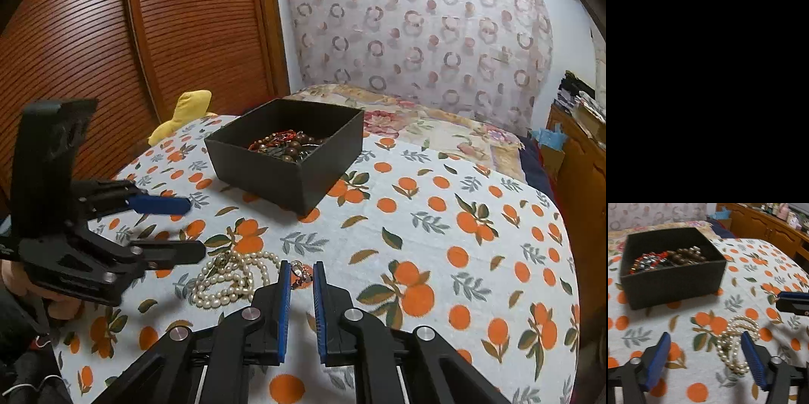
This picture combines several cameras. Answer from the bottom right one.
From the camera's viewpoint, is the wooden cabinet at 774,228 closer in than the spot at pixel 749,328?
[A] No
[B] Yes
A
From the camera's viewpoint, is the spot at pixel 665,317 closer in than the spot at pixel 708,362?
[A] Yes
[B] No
B
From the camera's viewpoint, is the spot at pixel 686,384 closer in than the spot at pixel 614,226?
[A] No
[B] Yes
B
